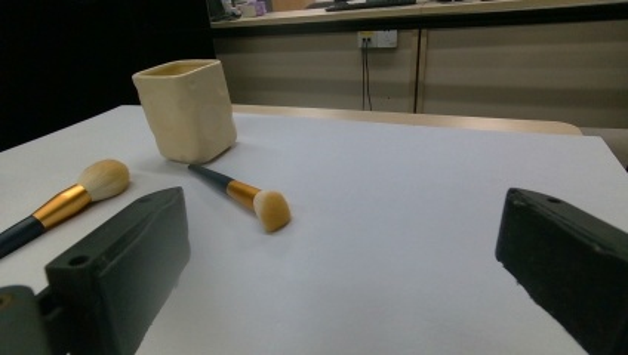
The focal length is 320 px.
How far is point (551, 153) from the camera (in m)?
0.337
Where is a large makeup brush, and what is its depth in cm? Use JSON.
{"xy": [62, 200], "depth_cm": 31.0}
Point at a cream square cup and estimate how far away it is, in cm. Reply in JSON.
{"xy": [188, 110], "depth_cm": 35.2}
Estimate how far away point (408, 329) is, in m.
0.184
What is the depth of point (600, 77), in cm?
120.4
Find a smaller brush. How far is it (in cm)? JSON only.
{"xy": [240, 195], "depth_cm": 29.9}
